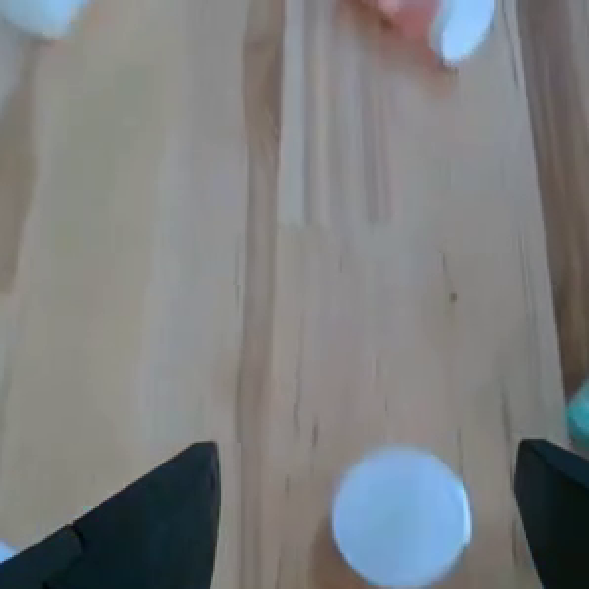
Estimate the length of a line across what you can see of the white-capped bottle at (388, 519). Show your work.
Physical span ≈ 2.7 cm
Opposite edges: (331, 519), (471, 519)
Span in pixels = 471 - 331 = 140 px
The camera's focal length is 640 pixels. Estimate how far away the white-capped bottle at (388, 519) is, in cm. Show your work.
Distance = focal length * physical span / span in pixels = 640 * 2.7 / 140 = 12.3 cm
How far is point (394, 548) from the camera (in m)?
0.123
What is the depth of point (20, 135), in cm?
24.7
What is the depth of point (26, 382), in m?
0.211
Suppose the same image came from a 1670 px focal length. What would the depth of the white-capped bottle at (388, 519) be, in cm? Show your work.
Distance = focal length * physical span / span in pixels = 1670 * 2.7 / 140 = 32.2 cm
